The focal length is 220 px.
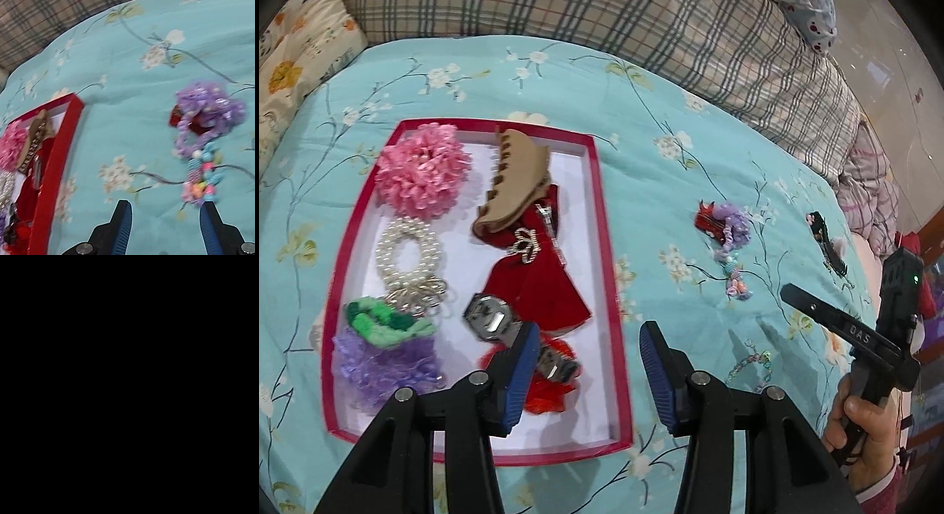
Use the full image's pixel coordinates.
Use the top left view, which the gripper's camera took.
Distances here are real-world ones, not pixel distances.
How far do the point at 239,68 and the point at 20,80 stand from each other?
1.704ft

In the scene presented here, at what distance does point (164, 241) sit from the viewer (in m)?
0.169

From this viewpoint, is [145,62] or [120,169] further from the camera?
[145,62]

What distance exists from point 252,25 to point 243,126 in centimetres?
14.4

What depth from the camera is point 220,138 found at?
19.4 cm

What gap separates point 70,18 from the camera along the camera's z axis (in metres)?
0.462

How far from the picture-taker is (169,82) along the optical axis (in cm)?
27.8

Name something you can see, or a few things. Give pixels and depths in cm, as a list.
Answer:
- purple bead charm (202, 133): 20.7 cm

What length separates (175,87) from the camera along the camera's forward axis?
0.880 ft

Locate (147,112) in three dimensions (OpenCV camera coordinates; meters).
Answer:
(0.024, -0.018, 0.271)

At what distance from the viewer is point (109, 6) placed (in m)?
0.423

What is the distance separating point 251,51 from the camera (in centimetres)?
21.5

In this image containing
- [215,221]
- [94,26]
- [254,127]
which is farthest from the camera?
[94,26]

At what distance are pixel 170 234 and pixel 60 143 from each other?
0.188m

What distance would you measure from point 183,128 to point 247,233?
0.359 ft

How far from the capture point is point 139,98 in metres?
0.291

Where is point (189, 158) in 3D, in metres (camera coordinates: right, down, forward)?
(0.059, 0.029, 0.204)

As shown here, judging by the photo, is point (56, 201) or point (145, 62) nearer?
point (56, 201)
